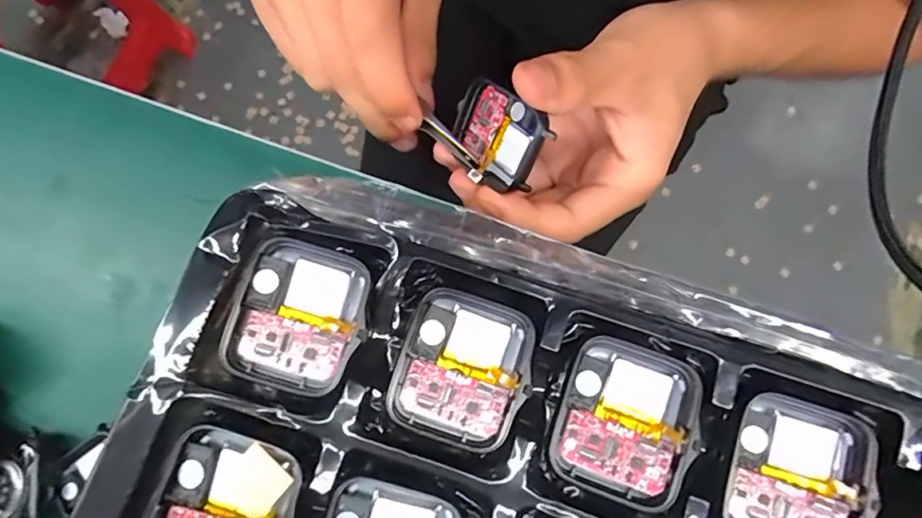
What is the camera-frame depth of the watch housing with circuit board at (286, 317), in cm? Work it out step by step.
Edge pixels: (318, 246), (275, 387)
Actual span parallel to the image plane ≈ 4.4 cm
Apparent span = √((318 − 275)² + (387 − 246)²) = 147 px
Focal length ≈ 510 px
Depth = focal length × actual span ÷ apparent span = 510 × 4.4 ÷ 147 = 15.3 cm
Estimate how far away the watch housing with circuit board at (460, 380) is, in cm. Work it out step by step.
Edge pixels: (490, 302), (438, 441)
Actual span parallel to the image plane ≈ 4.4 cm
Apparent span = √((490 − 438)² + (441 − 302)²) = 148 px
Depth = focal length × actual span ÷ apparent span = 510 × 4.4 ÷ 148 = 15.2 cm
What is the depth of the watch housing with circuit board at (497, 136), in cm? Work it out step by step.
Edge pixels: (467, 90), (555, 136)
Actual span parallel to the image plane ≈ 4.1 cm
Apparent span = √((555 − 467)² + (136 − 90)²) = 99 px
Depth = focal length × actual span ÷ apparent span = 510 × 4.1 ÷ 99 = 21.1 cm
